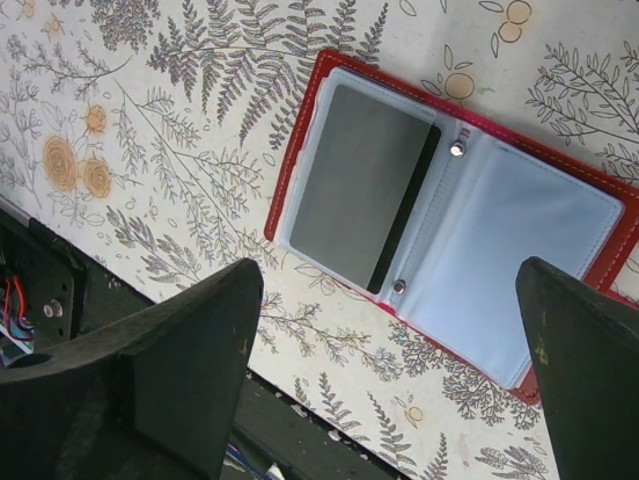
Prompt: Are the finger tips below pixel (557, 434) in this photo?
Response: no

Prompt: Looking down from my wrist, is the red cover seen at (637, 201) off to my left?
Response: no

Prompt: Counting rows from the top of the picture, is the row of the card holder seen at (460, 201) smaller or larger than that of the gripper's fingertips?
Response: smaller

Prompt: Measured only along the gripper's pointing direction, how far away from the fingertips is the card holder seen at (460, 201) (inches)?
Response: about 2.3in

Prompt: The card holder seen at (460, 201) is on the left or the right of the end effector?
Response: right

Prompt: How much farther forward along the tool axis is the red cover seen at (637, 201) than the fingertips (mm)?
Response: about 39mm

